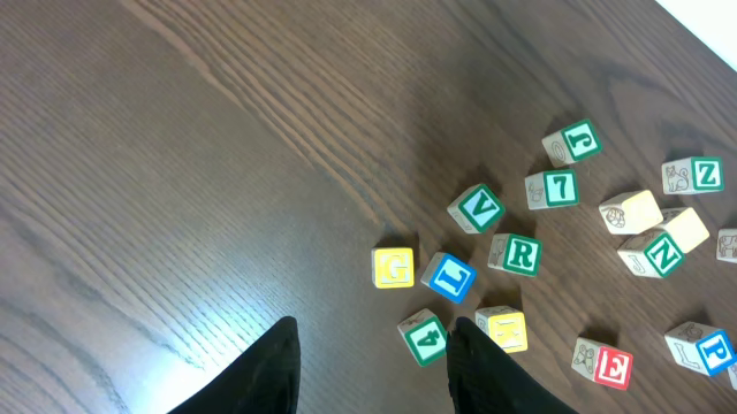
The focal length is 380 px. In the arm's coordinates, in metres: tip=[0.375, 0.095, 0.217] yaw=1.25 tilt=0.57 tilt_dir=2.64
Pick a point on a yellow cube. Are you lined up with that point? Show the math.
Yellow cube: pixel (393, 260)
Going straight down, the gripper lands at: (338, 274)
Gap right in the picture ≈ 0.041 m
Gap up in the picture ≈ 0.013 m
Picture right, in the arm's axes = (cos(yaw), sin(yaw)) = (cos(1.25), sin(1.25)) = (0.315, 0.949)
Picture up, in the arm's axes = (-sin(yaw), cos(yaw)) = (-0.949, 0.315)
Move = gap right * picture right + gap up * picture up = 0.041 * (0.315, 0.949) + 0.013 * (-0.949, 0.315) = (0.001, 0.043) m
New position = tip + move = (0.375, 0.095) + (0.001, 0.043) = (0.376, 0.138) m
Distance to move = sqrt(0.001^2 + 0.043^2) = 0.043 m
Lined up (within 0.02 m)? 0.043 >= 0.02, so no
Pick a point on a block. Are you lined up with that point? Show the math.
Block: pixel (630, 211)
Going straight down, the gripper lands at: (338, 274)
Gap right in the picture ≈ 0.243 m
Gap up in the picture ≈ 0.054 m
Picture right, in the arm's axes = (cos(yaw), sin(yaw)) = (cos(1.25), sin(1.25)) = (0.315, 0.949)
Picture up, in the arm's axes = (-sin(yaw), cos(yaw)) = (-0.949, 0.315)
Move = gap right * picture right + gap up * picture up = 0.243 * (0.315, 0.949) + 0.054 * (-0.949, 0.315) = (0.025, 0.248) m
New position = tip + move = (0.375, 0.095) + (0.025, 0.248) = (0.400, 0.343) m
Distance to move = sqrt(0.025^2 + 0.248^2) = 0.249 m
Lined up (within 0.02 m)? 0.249 >= 0.02, so no
